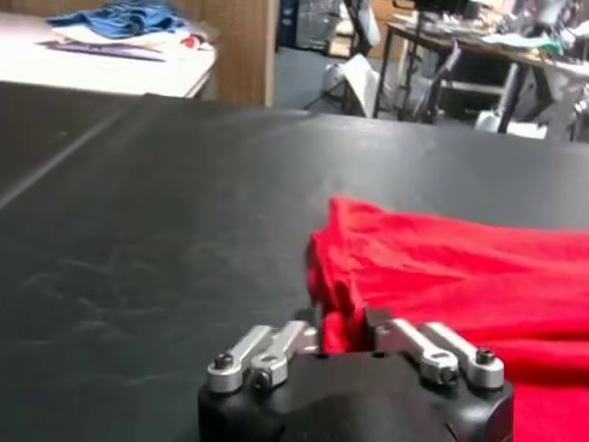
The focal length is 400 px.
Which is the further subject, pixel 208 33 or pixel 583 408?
pixel 208 33

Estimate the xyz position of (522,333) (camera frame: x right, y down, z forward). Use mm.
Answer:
(140, 69, 230)

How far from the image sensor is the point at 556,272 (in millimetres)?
246

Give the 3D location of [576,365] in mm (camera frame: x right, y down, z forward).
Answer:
(164, 84, 214)

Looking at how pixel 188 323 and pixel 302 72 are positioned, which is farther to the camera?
pixel 302 72

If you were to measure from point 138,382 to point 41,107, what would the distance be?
0.42 metres

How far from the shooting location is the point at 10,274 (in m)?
0.24

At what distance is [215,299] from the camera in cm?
23.1

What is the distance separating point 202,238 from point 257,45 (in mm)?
784

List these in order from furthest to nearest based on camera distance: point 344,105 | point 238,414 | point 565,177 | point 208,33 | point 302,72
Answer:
point 302,72 > point 344,105 > point 208,33 > point 565,177 > point 238,414

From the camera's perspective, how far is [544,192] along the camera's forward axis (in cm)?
41.0

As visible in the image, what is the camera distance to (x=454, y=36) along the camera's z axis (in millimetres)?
2189

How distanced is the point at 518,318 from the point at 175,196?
0.26 metres

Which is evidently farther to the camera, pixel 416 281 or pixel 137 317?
pixel 416 281

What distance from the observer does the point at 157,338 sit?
20.4 centimetres

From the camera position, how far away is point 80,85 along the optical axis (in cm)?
58.1

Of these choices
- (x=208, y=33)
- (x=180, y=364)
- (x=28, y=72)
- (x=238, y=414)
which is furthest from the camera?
(x=208, y=33)

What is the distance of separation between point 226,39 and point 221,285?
1.00m

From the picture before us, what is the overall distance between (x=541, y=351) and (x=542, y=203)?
224 millimetres

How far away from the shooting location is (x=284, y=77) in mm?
4202

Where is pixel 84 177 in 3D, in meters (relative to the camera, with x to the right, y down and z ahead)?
(-0.174, -0.036, 0.342)

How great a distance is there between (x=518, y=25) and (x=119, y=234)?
3.21 m

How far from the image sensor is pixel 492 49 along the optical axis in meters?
1.76
